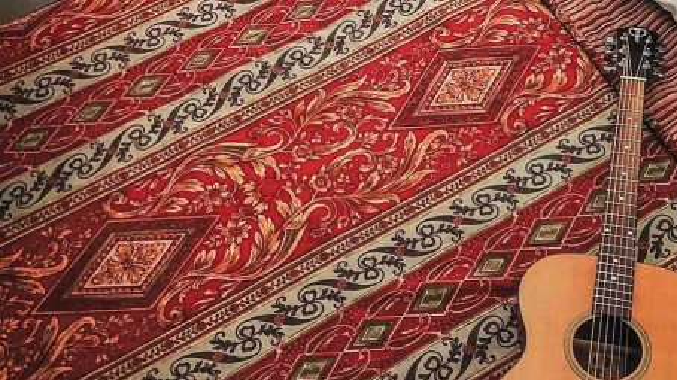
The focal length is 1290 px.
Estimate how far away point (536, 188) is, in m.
2.412
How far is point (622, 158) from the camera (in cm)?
226.2
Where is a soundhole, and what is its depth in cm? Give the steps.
Pixel: (607, 347)
Endpoints: (574, 331), (638, 364)
Size in the image = sqrt((638 - 574)^2 + (364 - 331)^2) = 72 px
Physical size: about 11.5 cm
Distance = focal length * physical size / size in the image = 1290 * 11.5 / 72 = 206.0 cm
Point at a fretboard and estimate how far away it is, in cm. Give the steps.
Pixel: (619, 209)
Endpoints: (610, 313), (631, 81)
Size in the image = sqrt((631 - 610)^2 + (313 - 81)^2) = 233 px
Physical size: about 39.5 cm
Distance = focal length * physical size / size in the image = 1290 * 39.5 / 233 = 218.7 cm
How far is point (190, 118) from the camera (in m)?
2.524
